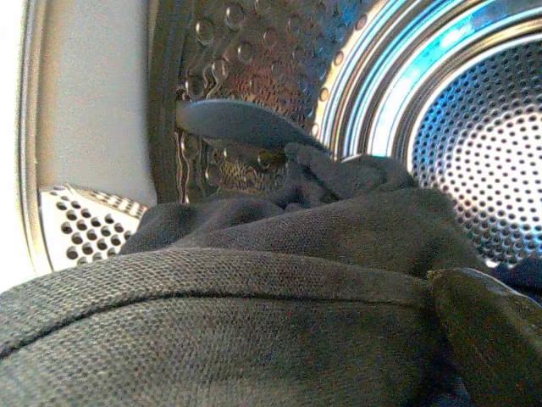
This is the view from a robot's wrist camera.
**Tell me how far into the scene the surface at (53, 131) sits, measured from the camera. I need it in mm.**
About 199mm.

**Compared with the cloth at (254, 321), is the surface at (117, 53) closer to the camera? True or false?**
False.

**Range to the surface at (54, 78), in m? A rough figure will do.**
About 0.20m.

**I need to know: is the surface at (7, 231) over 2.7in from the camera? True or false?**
True.

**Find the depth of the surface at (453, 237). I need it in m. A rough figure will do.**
About 0.12m.

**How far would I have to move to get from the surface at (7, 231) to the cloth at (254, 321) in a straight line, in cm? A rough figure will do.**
About 16cm.

